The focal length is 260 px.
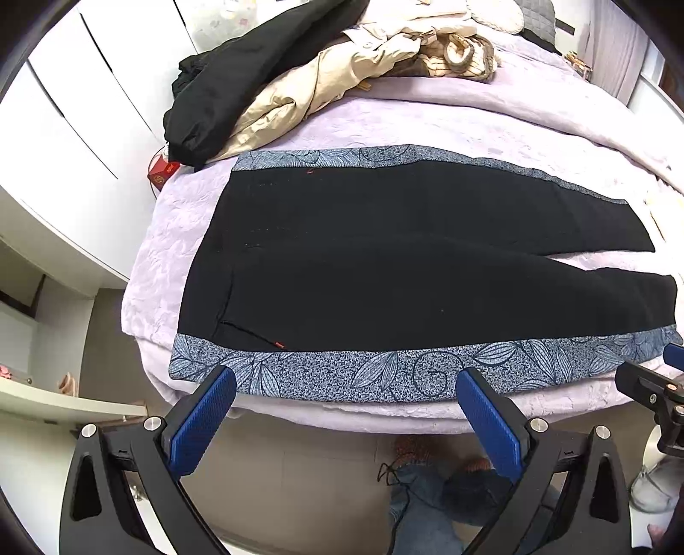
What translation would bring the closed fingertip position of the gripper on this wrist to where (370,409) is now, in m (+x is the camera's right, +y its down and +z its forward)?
(0.028, 0.078, 0.099)

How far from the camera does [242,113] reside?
37.5 cm

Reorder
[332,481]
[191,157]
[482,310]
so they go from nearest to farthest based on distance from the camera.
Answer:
[482,310]
[191,157]
[332,481]

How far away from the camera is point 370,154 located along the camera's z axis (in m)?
0.36

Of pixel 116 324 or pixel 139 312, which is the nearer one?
pixel 139 312

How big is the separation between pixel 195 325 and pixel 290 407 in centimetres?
13.8

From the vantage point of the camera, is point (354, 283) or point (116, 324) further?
point (116, 324)

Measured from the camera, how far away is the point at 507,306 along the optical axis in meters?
0.22

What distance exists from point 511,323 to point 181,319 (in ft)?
1.15

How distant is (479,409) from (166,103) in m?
1.82

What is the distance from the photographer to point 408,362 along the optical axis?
0.729ft

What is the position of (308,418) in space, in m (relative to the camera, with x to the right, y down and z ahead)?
(-0.035, 0.138, 0.258)

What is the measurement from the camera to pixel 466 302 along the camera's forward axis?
22.8cm

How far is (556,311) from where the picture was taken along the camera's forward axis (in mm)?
206

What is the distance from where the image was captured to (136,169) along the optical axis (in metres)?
0.93

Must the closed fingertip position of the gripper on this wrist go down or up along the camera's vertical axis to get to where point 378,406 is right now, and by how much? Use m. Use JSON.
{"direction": "down", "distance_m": 0.074}

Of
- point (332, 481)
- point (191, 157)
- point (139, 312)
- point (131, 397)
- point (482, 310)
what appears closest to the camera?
point (482, 310)

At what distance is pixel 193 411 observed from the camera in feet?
0.25

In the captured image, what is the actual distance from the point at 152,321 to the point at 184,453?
1.035 feet

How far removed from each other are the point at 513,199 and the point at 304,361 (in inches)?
12.61

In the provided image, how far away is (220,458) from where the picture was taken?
75.4 centimetres

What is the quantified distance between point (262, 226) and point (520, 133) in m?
0.52

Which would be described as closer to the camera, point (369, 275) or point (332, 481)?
point (369, 275)

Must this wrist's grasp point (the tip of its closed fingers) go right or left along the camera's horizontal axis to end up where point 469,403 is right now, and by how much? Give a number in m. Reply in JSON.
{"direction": "right", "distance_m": 0.055}

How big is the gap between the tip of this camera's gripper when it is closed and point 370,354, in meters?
0.11

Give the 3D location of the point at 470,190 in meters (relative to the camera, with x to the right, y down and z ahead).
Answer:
(0.164, -0.125, 0.288)

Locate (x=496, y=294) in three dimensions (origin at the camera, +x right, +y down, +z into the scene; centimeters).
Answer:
(15.1, 0.5, 22.4)
